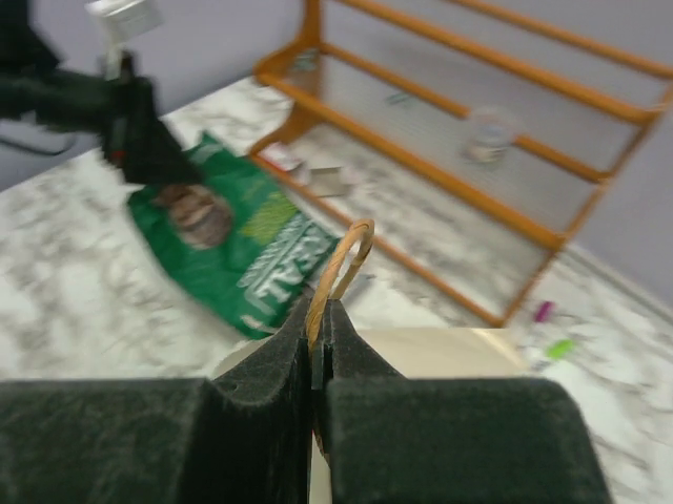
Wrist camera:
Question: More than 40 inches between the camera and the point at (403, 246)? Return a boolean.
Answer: False

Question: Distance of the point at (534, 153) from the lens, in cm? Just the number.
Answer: 51.8

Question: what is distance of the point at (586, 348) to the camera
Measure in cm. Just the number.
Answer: 53.4

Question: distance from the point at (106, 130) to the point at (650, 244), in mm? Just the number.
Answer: 658

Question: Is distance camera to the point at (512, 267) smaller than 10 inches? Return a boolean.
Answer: False

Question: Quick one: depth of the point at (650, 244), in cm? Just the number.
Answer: 54.5

